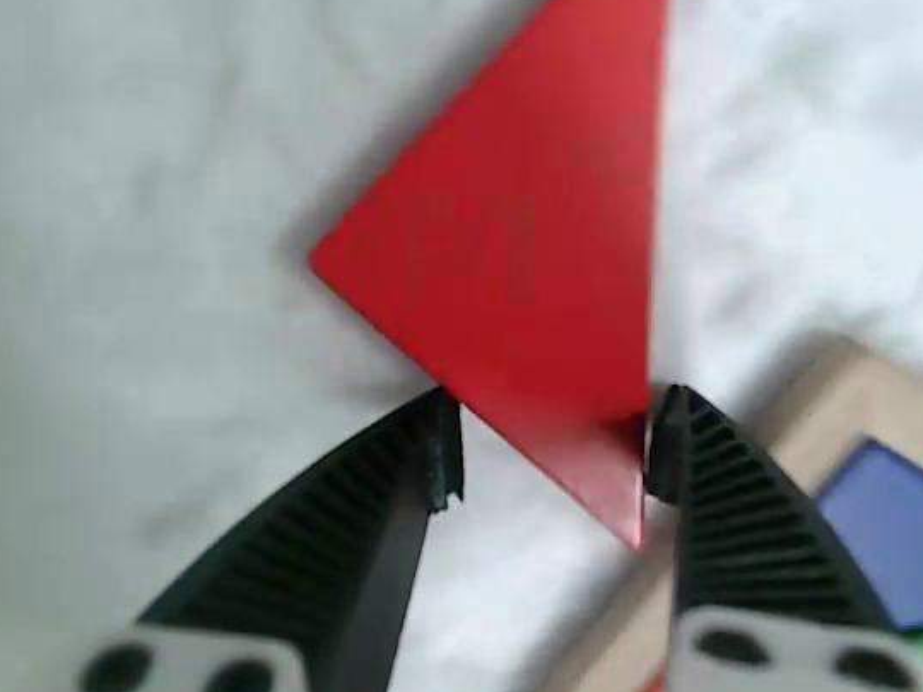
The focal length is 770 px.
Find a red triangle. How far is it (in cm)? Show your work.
Location: (493, 253)
Opposite edges: (358, 206), (652, 220)
Size in pixels = √((652 - 358)² + (220 - 206)²) = 294 px
Real size ≈ 4.7 cm
Depth = focal length · real size / size in pixels = 770 · 4.7 / 294 = 12.3 cm
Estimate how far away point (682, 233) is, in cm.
12.3
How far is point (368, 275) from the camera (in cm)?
12.8
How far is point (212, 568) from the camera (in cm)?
9.1
